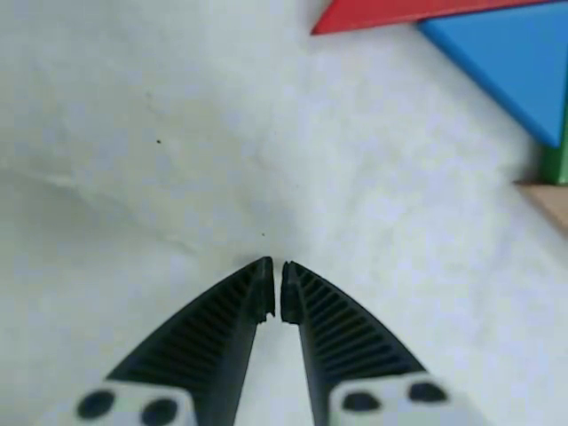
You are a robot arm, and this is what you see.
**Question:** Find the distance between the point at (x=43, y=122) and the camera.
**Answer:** Approx. 10.4 cm.

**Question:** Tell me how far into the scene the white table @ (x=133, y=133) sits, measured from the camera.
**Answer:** Approx. 10.4 cm.

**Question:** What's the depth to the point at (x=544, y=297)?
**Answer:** Approx. 12.2 cm.

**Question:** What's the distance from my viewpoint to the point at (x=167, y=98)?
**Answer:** Approx. 9.9 cm.

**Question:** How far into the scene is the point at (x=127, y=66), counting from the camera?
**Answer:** Approx. 9.6 cm.

